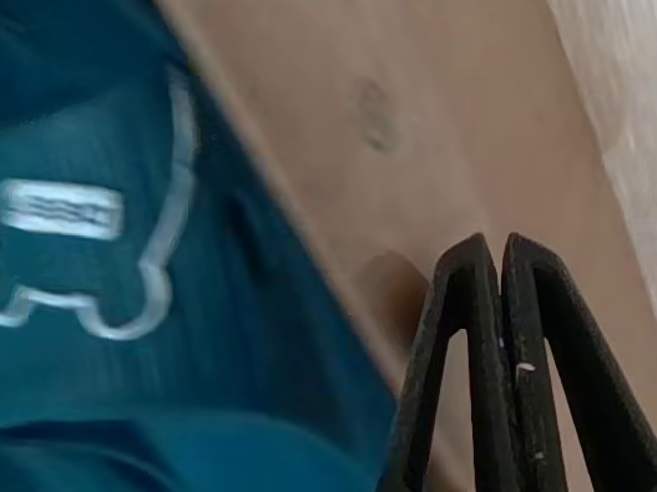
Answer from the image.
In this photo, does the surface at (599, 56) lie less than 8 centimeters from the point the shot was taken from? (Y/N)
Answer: N
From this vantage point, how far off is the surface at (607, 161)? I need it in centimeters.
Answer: 22.0 centimeters
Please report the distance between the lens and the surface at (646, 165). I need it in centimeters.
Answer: 21.6 centimeters
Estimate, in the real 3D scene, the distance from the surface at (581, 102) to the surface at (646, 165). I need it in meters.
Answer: 0.026 meters
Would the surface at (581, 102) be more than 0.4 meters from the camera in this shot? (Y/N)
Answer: N
